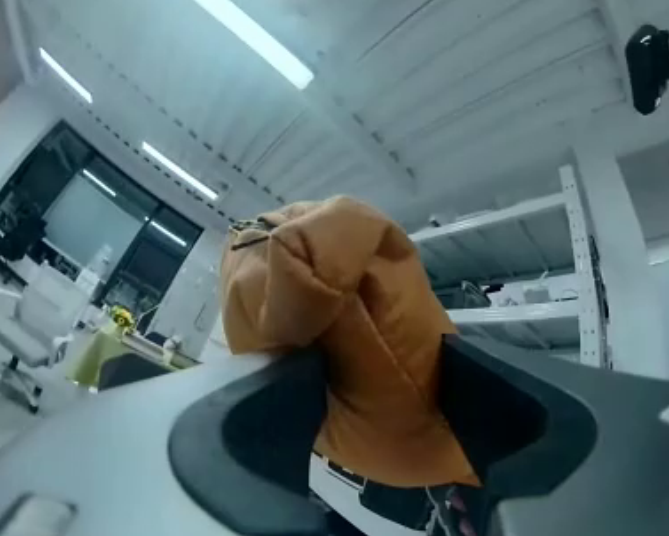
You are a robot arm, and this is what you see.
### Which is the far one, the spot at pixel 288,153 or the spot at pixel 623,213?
the spot at pixel 288,153

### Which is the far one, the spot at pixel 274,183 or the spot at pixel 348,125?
the spot at pixel 274,183

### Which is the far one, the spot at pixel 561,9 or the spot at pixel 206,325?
the spot at pixel 206,325

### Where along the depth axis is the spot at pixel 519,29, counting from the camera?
2.9 ft

